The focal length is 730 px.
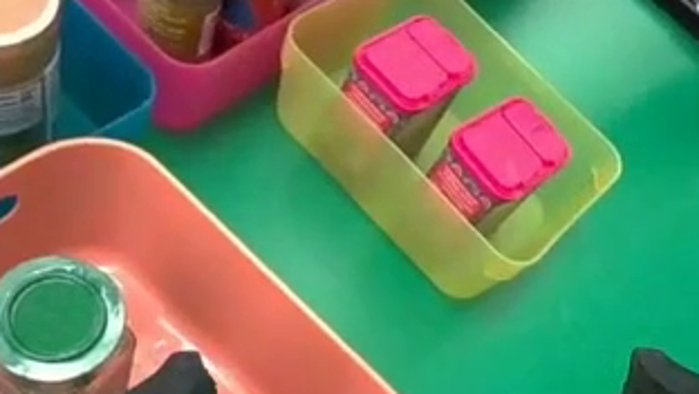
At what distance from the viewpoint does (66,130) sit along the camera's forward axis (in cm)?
39.5

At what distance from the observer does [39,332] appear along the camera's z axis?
0.23 m

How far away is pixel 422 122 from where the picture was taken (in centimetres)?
40.7

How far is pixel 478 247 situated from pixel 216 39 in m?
0.20

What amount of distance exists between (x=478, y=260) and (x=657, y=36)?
0.36 metres

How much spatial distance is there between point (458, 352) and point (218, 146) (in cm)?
18.2

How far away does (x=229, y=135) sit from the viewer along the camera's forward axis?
434mm

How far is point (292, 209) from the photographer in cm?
42.2

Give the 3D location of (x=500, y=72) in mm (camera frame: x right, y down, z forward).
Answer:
(95, -77, 463)

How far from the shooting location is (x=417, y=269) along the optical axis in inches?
16.85

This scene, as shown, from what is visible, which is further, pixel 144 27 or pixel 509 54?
pixel 509 54

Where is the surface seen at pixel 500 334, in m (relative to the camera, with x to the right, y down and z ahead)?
(0.089, 0.082, 0.423)

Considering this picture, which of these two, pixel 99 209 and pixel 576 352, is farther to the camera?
pixel 576 352

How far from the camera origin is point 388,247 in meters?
0.43

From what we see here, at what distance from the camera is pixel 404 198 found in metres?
0.40

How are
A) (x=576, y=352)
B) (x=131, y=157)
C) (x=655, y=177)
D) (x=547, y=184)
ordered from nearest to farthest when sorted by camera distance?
(x=131, y=157) < (x=576, y=352) < (x=547, y=184) < (x=655, y=177)

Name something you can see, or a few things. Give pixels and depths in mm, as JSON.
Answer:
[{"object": "salmon tray", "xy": [301, 334], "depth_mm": 307}]

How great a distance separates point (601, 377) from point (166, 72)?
304 millimetres
